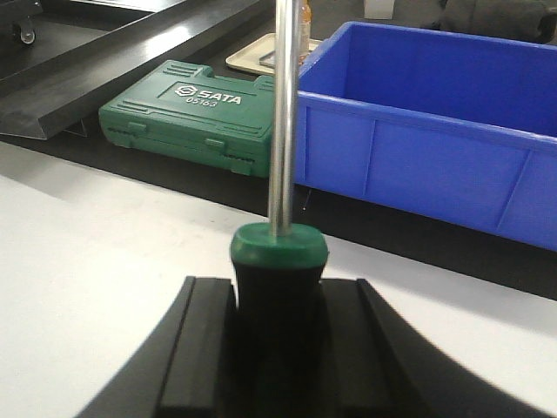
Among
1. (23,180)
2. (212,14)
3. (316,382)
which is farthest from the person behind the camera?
(212,14)

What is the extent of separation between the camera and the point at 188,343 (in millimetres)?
84

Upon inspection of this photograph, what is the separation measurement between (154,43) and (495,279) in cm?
105.1

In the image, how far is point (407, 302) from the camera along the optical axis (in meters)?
0.587

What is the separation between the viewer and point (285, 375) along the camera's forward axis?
10.2 cm

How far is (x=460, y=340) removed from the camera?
542mm

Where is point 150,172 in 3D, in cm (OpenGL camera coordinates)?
(-23.7, 3.9, -80.1)

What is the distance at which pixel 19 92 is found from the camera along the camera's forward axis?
98.1cm

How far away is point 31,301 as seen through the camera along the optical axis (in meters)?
0.590

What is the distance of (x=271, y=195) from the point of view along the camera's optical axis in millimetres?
108

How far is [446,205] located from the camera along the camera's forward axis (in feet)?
2.062

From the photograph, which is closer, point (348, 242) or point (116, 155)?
point (348, 242)

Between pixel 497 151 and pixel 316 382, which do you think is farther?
pixel 497 151

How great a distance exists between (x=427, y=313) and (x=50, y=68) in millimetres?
1010

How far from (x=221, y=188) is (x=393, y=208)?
29.4 centimetres

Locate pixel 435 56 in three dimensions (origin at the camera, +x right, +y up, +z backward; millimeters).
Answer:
(297, 260, -819)

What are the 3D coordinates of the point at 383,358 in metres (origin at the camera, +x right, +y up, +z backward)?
(0.020, -0.031, -0.081)

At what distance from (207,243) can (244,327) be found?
58.8cm

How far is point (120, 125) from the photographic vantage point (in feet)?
2.585

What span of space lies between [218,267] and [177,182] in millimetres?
218

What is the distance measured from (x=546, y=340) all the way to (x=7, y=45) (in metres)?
1.773

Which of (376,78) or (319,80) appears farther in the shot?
(376,78)

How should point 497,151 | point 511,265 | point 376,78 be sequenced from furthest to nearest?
point 376,78 → point 511,265 → point 497,151
